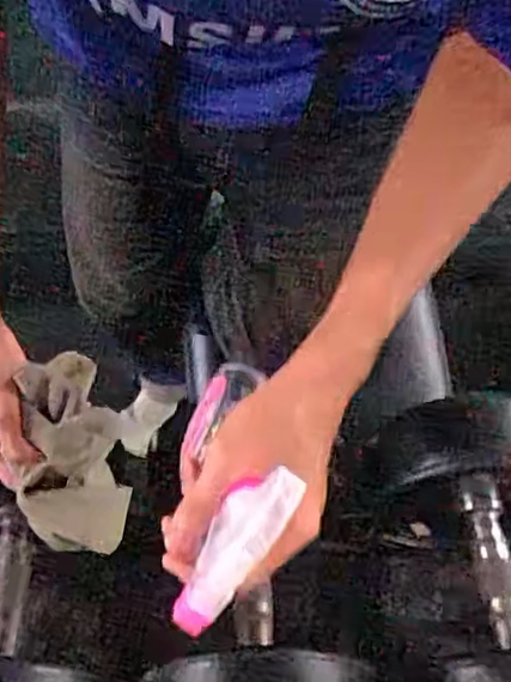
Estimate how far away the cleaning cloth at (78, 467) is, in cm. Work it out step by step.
Endpoints: (71, 351), (75, 551)
Physical size ≈ 16.0 cm
Size in the image = √((75 − 71)² + (551 − 351)²) = 200 px
Focal length ≈ 760 px
Distance from the camera = focal length × physical size ÷ size in the image = 760 × 16.0 ÷ 200 = 60.8 cm
